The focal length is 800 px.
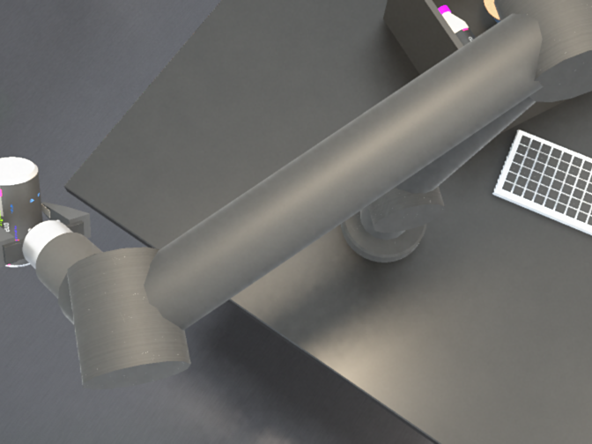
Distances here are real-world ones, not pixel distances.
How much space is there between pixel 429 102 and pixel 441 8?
0.719 metres

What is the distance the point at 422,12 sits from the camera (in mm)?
1329

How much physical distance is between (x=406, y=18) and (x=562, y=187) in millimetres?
396

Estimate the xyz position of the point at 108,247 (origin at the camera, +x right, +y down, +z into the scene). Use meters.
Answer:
(-0.512, 0.071, 2.172)

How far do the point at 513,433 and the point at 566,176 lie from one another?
0.447 metres

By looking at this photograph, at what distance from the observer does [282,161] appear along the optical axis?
1384mm

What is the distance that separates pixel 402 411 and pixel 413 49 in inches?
24.86

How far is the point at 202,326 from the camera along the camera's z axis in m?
2.109

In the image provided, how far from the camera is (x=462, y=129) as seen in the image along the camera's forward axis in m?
0.807

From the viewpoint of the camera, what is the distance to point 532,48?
80.0 cm

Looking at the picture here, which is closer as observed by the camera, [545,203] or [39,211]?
[39,211]

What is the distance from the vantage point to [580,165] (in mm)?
1382

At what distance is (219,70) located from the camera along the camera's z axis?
1.439m

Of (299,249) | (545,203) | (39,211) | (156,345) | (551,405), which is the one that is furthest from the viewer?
(545,203)

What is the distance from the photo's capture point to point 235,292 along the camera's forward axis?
2.636ft

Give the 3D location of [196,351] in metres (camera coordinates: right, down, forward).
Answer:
(-0.260, 0.338, 2.087)

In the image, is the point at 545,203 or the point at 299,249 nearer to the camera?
the point at 299,249
